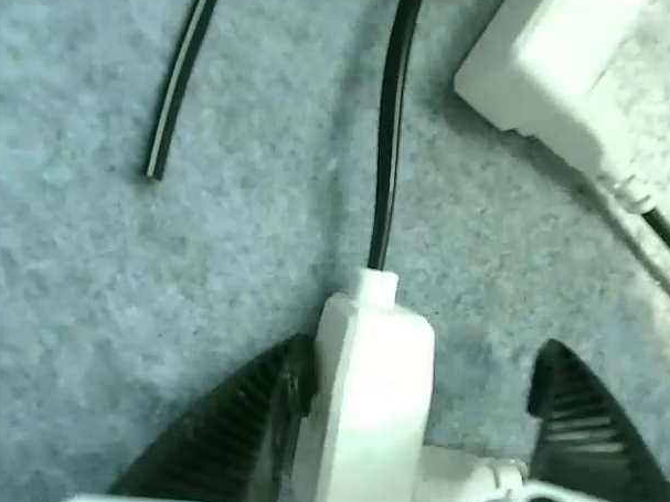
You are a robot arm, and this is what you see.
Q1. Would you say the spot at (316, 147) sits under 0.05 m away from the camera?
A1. no

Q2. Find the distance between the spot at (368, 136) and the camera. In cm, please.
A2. 12.2 cm

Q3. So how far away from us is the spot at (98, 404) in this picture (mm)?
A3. 115 mm

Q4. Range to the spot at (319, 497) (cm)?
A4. 9.3 cm

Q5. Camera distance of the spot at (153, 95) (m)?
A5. 0.113 m

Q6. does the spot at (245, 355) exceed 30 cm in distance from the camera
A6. no

